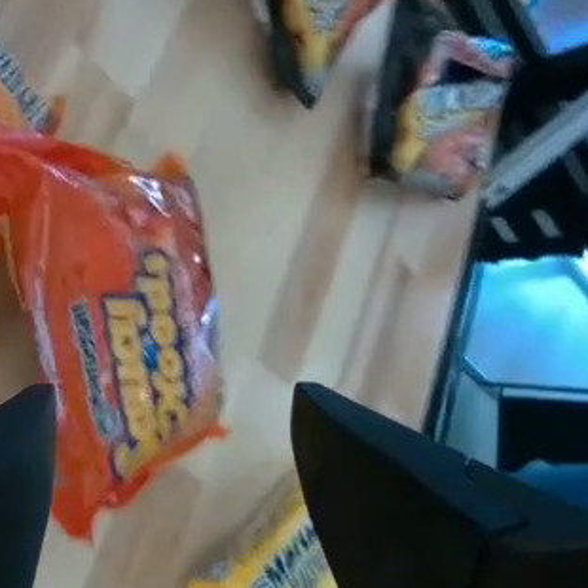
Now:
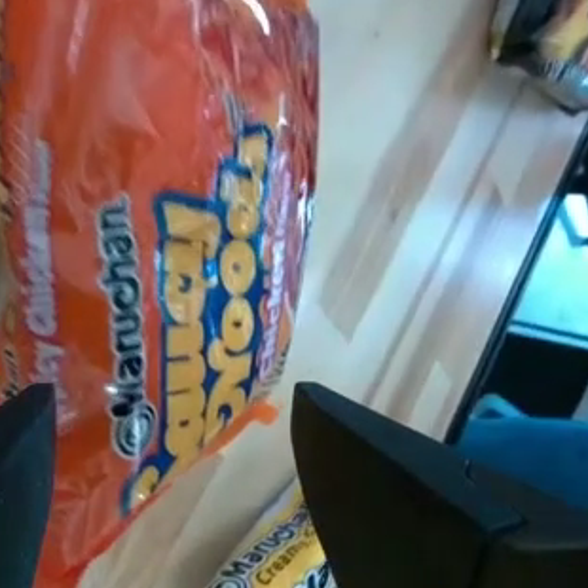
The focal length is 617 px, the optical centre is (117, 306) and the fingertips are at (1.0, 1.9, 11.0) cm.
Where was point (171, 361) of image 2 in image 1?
[123, 384]
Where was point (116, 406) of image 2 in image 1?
[93, 410]
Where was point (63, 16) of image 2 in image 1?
[38, 217]
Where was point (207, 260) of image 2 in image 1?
[140, 326]
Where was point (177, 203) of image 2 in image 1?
[112, 297]
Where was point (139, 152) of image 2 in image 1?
[86, 274]
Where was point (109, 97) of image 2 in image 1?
[66, 250]
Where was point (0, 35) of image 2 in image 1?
[10, 232]
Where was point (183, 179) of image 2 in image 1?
[112, 284]
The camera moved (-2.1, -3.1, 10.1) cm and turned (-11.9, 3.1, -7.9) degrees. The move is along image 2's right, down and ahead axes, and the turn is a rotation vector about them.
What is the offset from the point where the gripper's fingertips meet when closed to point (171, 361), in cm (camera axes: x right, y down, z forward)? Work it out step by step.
Match in image 1: (123, 384)
Lens distortion: small
Corrected for the turn = (123, 384) rotated by (11.9, -3.1, 7.9) degrees = (88, 253)
Disparity in y = 253 - 361 = -108 px
Pixels from centre = 253 - 306 = -53 px
Depth = (focal length · move down - pixels from centre · move ahead) / disparity = (617 · (-3.1) - (-53) · 10.1) / (-108) = (-1912.7 - (-535.3)) / (-108) = -1377.4 / (-108) = 12.8 cm
Right of the camera = (x - centre x) · depth / focal length = (171 - 117) · 12.8 / 617 = 1.1 cm
Down from the camera = (y - centre y) · depth / focal length = (361 - 306) · 12.8 / 617 = 1.1 cm
Offset = (right, down, depth) - fingertips = (1.1, 1.1, 12.8) - (1.0, 1.9, 11.0) = (0.1, -0.8, 1.8) cm
Between the fingers? no
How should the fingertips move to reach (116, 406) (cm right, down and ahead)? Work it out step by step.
Match in image 1: (93, 410)
Lens distortion: small
Corrected for the turn = (93, 410) rotated by (11.9, -3.1, 7.9) degrees = (55, 275)
Disparity in y = 275 - 406 = -131 px
Pixels from centre = 275 - 306 = -31 px
Depth = (focal length · move down - pixels from centre · move ahead) / disparity = (617 · (-3.1) - (-31) · 10.1) / (-131) = (-1912.7 - (-313.1)) / (-131) = -1599.6 / (-131) = 12.2 cm
Right of the camera = (x - centre x) · depth / focal length = (116 - 117) · 12.2 / 617 = 0.0 cm
Down from the camera = (y - centre y) · depth / focal length = (406 - 306) · 12.2 / 617 = 2.0 cm
Offset = (right, down, depth) - fingertips = (0.0, 2.0, 12.2) - (1.0, 1.9, 11.0) = (-1.0, 0.1, 1.2) cm
Between the fingers? maybe
